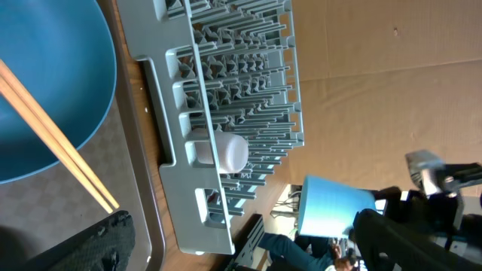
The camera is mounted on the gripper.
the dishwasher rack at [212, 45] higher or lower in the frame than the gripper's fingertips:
higher
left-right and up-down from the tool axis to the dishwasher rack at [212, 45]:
left 4 cm and up 4 cm
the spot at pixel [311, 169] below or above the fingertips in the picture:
above
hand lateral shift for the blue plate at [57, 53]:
left 18 cm
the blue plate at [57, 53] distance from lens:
24 cm
